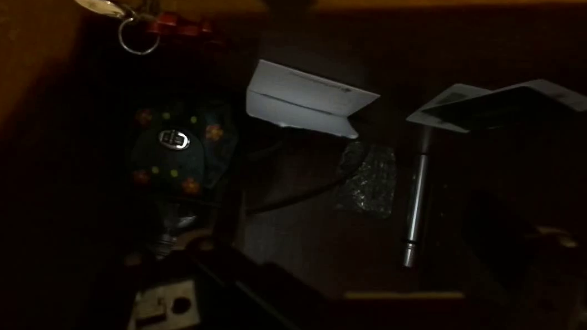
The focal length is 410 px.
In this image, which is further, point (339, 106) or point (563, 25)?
point (339, 106)

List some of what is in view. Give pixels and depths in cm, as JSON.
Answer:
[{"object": "paper", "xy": [311, 90], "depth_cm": 31.5}, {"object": "flowered pouch", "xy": [174, 147], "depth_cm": 33.9}]

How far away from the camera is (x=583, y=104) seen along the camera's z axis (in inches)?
9.77

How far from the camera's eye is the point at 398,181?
45.3cm

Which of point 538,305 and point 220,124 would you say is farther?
point 220,124

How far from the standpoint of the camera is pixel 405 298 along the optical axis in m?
0.098

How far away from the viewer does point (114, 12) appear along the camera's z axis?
245 millimetres

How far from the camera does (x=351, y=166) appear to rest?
464 millimetres

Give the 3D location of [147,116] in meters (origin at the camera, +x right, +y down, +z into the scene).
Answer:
(-0.125, -0.042, 0.344)

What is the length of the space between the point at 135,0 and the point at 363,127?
0.233 metres

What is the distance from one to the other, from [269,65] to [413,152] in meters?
0.212

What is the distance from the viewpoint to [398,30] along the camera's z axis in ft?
0.687

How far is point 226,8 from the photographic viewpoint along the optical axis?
0.223m

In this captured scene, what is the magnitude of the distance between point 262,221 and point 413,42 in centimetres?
30.5

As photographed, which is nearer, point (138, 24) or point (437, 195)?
point (138, 24)

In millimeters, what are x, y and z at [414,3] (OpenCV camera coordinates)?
(54, -73, 184)

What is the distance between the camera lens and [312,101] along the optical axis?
1.104 feet

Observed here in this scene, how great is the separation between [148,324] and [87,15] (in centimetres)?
24.1
